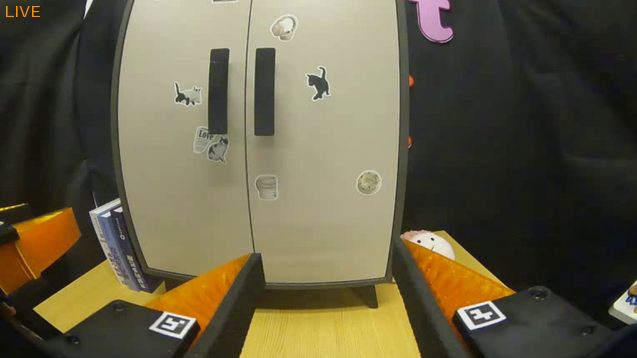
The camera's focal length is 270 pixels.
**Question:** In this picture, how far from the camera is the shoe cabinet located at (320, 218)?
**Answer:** Estimated at 48.2 cm.

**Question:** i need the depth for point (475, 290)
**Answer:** Depth: 8.9 cm.

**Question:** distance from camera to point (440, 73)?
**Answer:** I'd estimate 82.0 cm.

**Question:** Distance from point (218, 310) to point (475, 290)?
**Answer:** Approximately 10.4 cm.

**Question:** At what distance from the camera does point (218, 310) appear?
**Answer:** 9.2 cm or so.

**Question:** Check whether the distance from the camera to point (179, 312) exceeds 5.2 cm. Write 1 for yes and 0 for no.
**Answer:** 1

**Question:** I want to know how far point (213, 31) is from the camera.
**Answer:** Its depth is about 36.4 cm.

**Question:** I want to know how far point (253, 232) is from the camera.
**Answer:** It's 48.4 cm away.

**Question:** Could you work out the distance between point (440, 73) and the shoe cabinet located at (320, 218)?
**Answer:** About 74.6 cm, straight-line.

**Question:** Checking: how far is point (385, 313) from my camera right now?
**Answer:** It's roughly 61.8 cm from the lens.

